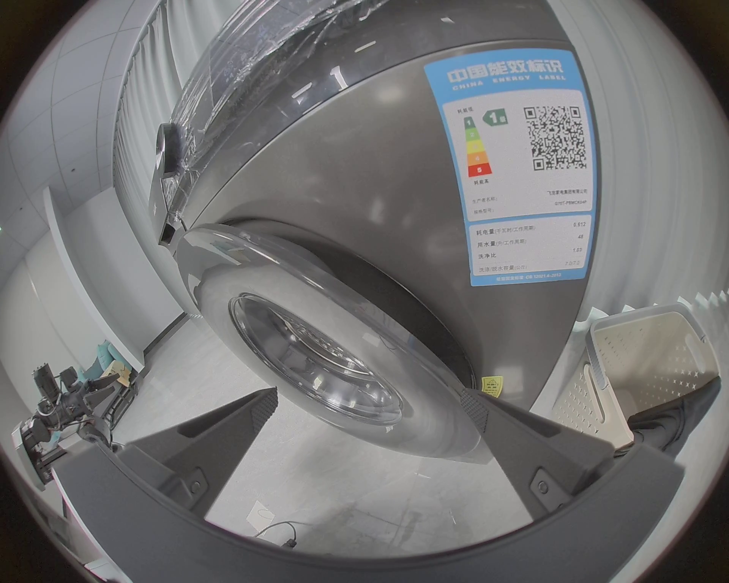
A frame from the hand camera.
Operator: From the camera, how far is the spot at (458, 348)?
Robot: 13.6 centimetres
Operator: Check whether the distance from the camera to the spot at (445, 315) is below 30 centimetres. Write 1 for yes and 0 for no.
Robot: 1
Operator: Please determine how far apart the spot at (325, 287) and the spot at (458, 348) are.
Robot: 10.7 centimetres
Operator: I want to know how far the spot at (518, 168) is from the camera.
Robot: 6.0 centimetres
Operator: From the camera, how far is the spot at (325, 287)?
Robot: 9.4 centimetres
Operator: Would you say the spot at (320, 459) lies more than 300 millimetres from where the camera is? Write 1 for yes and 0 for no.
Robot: 1
